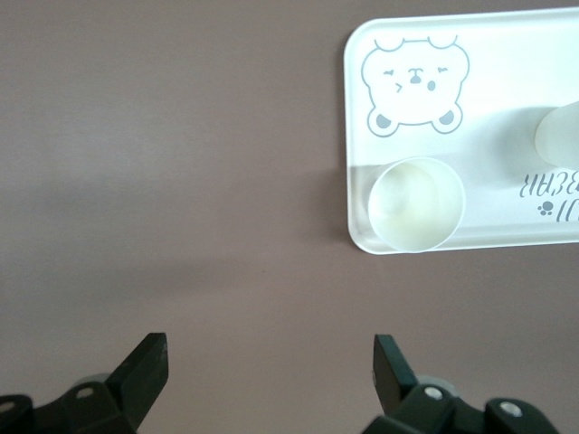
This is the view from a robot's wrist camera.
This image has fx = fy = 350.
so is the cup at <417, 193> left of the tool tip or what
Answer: No.
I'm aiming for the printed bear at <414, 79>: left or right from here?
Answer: Right.
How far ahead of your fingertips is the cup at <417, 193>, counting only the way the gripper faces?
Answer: That'd be 19.6cm.
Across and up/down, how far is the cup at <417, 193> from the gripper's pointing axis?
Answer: To line the gripper up with the cup at <417, 193> in its own frame, it should move 13.6cm to the right and 7.3cm up.
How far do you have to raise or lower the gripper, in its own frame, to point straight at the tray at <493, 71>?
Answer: The gripper's vertical error to the tray at <493, 71>, expressed in its own frame, is 18.9cm up.
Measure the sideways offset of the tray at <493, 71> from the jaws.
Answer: 20.2cm to the right to line up with the tray at <493, 71>.
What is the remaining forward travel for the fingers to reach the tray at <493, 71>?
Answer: Around 18.5cm forward.
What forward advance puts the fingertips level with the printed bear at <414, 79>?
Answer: 18.5cm ahead.
